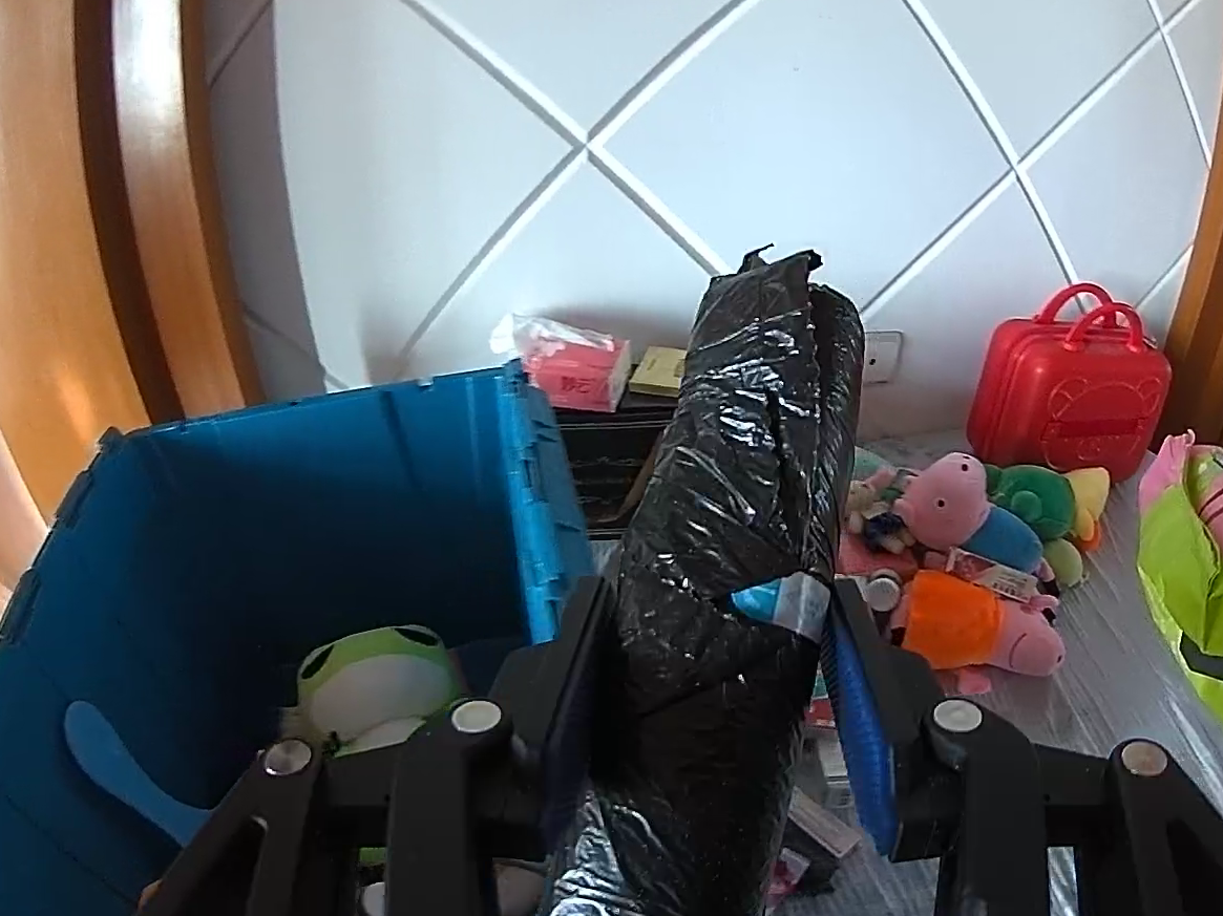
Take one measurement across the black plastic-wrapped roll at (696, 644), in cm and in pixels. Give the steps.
Actual size ≈ 3.8 cm
Endpoints: (605, 627), (817, 668)
Apparent size = sqrt((817 - 605)^2 + (668 - 627)^2) = 216 px
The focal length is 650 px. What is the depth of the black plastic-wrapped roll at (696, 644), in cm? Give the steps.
Distance = focal length * actual size / apparent size = 650 * 3.8 / 216 = 11.4 cm
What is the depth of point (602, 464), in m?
0.687
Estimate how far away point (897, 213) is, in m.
0.780
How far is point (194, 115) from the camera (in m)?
0.429
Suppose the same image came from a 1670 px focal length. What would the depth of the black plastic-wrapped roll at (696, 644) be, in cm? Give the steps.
Distance = focal length * actual size / apparent size = 1670 * 3.8 / 216 = 29.4 cm
